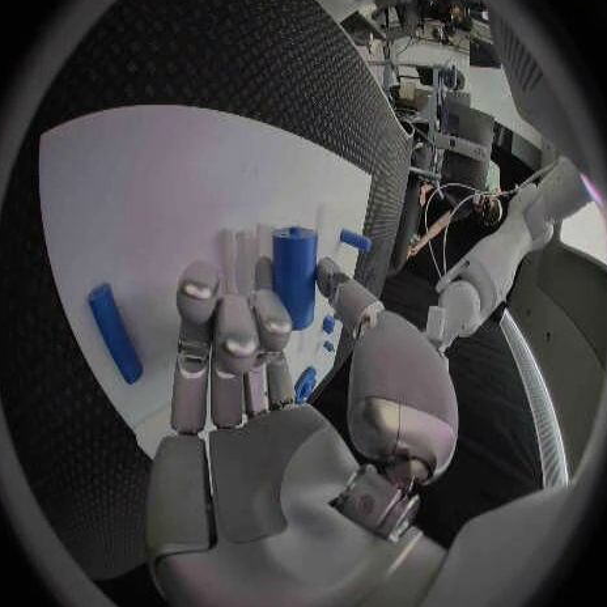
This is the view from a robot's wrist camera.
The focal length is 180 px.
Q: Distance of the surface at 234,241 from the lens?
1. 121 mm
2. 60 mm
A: 1
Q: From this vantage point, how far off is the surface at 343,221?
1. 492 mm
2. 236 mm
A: 2
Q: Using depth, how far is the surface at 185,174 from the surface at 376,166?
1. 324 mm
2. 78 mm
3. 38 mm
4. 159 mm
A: 1
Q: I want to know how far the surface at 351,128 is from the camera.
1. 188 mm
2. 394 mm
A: 1
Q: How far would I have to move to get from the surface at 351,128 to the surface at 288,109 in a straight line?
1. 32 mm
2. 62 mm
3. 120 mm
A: 3
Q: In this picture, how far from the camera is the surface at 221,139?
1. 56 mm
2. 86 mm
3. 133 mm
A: 2
